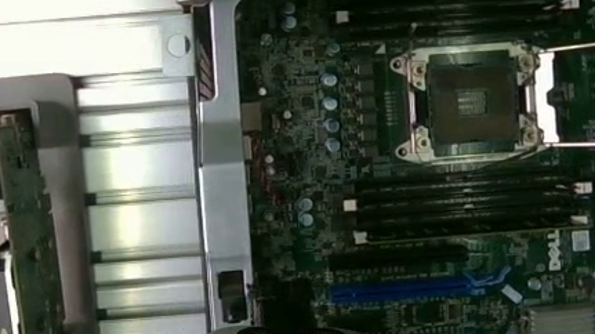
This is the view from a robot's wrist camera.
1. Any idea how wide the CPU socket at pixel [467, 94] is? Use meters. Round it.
0.08 m.
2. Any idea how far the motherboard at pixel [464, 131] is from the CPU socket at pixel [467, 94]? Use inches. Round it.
1 in.
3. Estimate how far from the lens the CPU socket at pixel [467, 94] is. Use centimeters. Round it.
35 cm.
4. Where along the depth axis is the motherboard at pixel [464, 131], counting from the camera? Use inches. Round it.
14 in.
